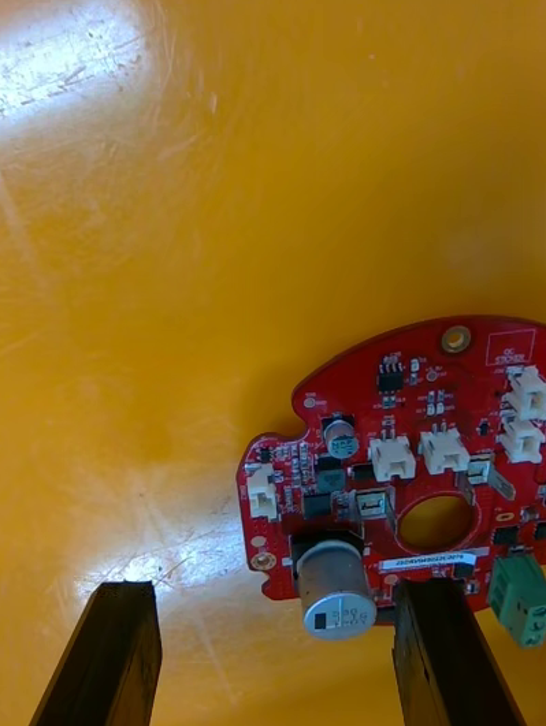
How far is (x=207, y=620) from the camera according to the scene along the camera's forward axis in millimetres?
142

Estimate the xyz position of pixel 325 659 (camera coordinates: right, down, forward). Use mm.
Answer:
(14, 82, 150)

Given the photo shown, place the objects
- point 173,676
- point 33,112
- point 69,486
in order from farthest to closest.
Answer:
point 173,676 > point 69,486 > point 33,112

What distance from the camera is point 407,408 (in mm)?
111

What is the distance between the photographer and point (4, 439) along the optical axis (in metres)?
0.121

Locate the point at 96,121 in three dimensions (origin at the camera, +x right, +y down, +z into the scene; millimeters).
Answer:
(-33, -46, 100)

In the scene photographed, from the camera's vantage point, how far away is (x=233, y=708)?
0.154m

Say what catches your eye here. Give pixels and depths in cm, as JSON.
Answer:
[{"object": "round red circuit board", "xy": [419, 397], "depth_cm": 11.0}]

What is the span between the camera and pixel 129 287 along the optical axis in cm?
11.1

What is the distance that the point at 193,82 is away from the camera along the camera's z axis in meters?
0.099

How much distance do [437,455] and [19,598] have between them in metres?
0.107

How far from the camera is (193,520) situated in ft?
0.432

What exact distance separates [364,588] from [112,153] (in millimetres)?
102

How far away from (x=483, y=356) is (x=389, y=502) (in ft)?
0.128

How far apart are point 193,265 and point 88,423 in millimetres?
43

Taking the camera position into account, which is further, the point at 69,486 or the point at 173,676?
the point at 173,676

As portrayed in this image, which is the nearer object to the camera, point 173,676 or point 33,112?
point 33,112

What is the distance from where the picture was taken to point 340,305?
0.116m
